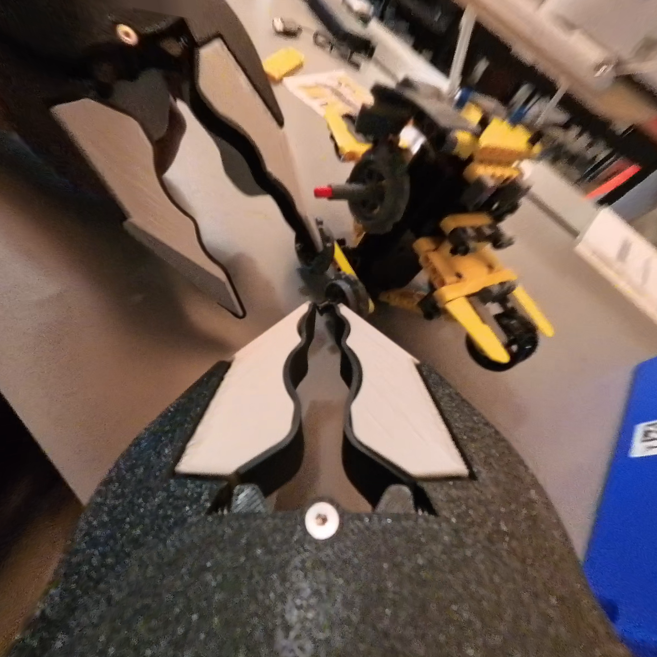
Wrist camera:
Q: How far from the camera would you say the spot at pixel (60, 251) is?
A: 16.7 cm.
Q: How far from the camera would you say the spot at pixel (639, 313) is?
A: 37.8 cm.
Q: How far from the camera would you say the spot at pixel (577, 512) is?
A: 19.8 cm.
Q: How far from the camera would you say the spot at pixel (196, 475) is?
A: 6.3 cm.
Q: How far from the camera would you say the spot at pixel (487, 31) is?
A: 131.1 cm.
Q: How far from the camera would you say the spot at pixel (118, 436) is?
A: 13.5 cm.
